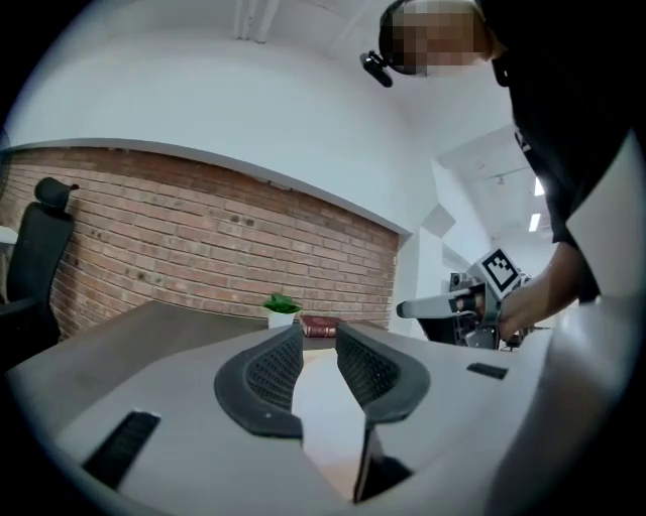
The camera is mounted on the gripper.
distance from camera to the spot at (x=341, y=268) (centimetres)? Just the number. 90.4
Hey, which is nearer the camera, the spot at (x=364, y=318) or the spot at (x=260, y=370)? spot at (x=260, y=370)
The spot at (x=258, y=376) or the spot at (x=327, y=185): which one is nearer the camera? spot at (x=258, y=376)
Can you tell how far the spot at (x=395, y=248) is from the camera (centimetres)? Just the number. 115.4
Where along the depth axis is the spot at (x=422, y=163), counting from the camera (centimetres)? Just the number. 103.1
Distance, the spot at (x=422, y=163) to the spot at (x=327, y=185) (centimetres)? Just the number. 95.4
